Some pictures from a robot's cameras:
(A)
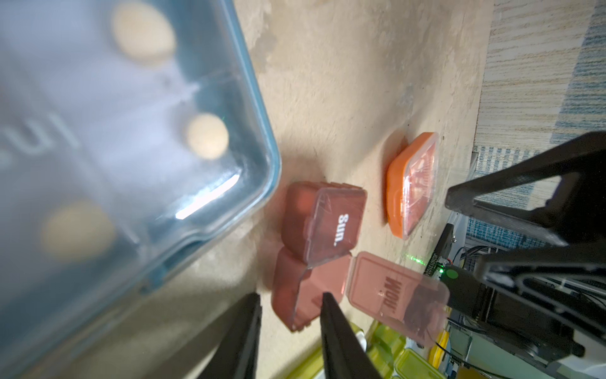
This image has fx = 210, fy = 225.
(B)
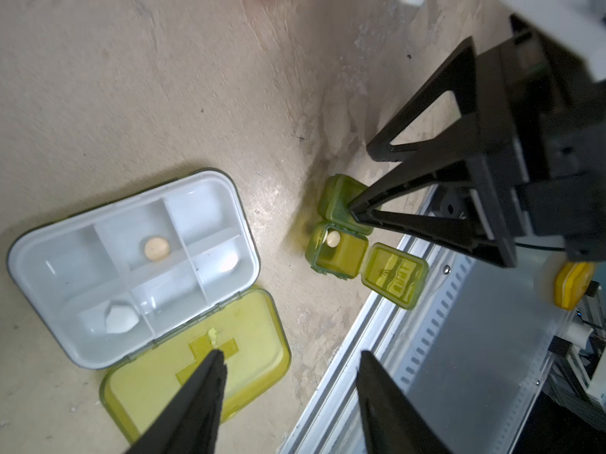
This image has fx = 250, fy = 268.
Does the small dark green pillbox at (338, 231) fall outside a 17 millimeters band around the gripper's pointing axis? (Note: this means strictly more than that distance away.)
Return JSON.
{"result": true}
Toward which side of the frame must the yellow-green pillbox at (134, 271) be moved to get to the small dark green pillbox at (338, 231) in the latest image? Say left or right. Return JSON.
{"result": "right"}
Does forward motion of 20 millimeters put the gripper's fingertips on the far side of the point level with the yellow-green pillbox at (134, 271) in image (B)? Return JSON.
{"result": false}
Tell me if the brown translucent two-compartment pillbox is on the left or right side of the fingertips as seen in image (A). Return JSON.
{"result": "right"}
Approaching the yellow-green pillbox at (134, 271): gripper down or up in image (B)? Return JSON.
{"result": "up"}
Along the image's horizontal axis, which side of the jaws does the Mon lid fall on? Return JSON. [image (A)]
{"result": "right"}
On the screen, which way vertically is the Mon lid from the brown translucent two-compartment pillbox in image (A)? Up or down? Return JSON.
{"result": "down"}
